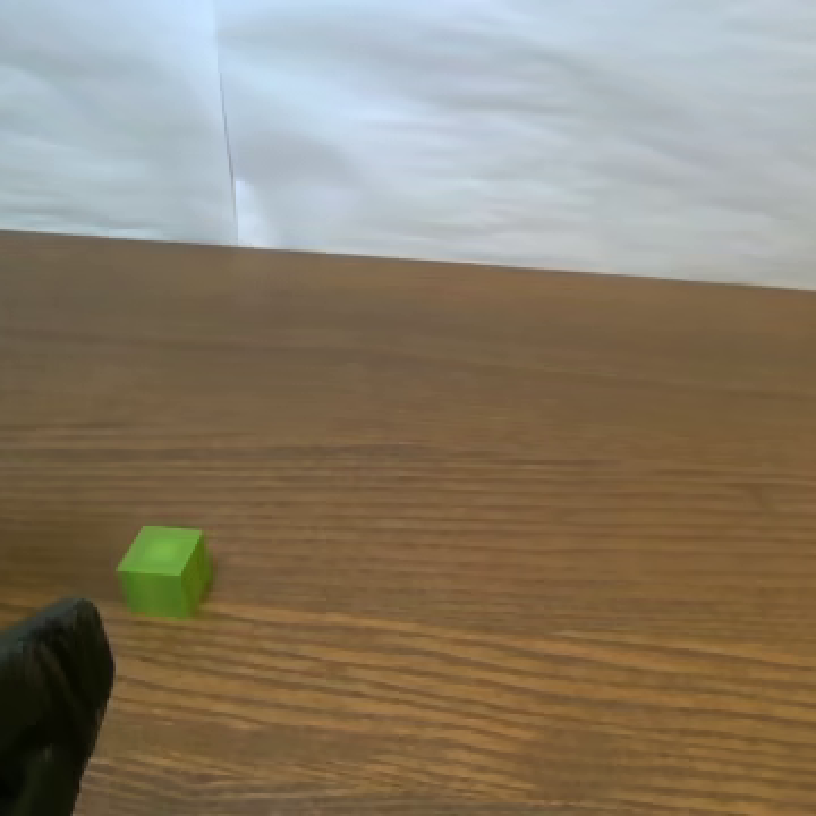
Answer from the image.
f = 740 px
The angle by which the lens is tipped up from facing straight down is 56°.
